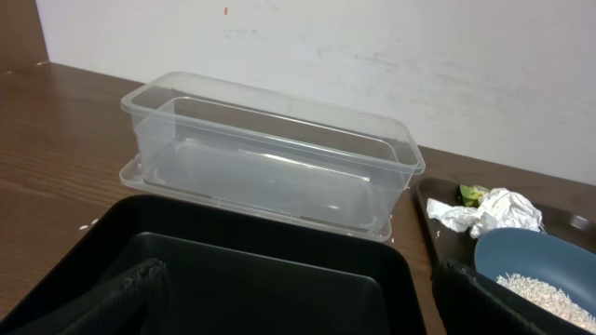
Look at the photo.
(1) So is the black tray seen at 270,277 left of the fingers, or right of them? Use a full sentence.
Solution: To bring the tool in line with the black tray seen at 270,277, nudge it left.
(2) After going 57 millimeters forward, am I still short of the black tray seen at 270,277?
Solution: Yep.
